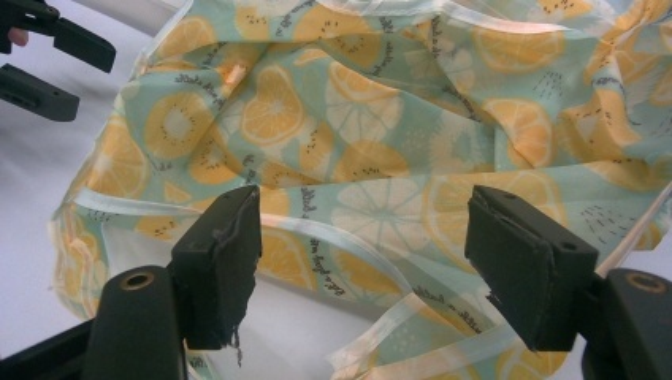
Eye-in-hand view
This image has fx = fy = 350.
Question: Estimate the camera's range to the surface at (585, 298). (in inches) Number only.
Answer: 2.6

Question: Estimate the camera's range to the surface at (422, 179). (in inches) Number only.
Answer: 5.9

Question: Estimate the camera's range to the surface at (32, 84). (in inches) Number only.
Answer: 8.2

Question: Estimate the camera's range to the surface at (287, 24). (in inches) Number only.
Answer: 7.6

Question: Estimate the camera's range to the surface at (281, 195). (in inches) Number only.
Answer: 5.9

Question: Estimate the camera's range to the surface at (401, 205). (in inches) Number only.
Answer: 5.7

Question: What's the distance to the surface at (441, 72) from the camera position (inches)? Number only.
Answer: 7.9

